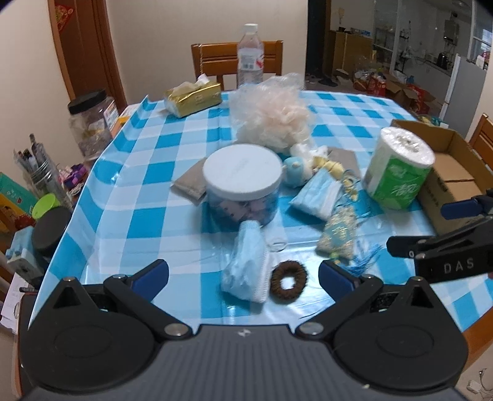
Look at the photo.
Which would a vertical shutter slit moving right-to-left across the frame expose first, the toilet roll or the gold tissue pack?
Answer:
The toilet roll
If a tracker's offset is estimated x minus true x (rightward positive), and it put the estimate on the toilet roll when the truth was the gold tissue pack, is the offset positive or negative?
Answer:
Positive
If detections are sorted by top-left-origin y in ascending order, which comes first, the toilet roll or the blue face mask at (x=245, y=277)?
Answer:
The toilet roll
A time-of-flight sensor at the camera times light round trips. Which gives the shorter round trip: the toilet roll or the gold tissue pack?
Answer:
The toilet roll
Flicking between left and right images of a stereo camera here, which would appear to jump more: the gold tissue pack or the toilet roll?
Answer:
The toilet roll
